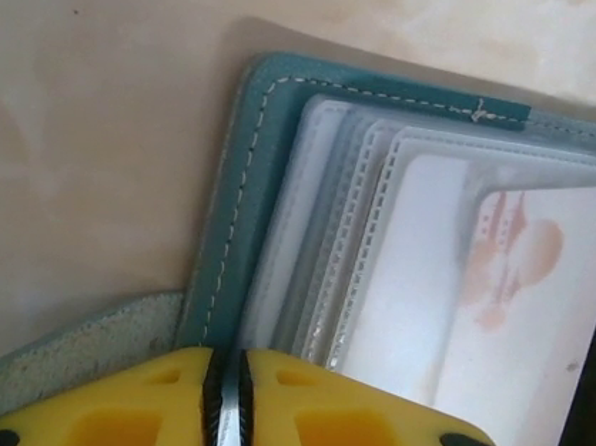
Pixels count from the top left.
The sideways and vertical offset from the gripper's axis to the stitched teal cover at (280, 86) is 7 mm right and 47 mm up.
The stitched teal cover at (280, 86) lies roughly 49 mm from the fingertips.
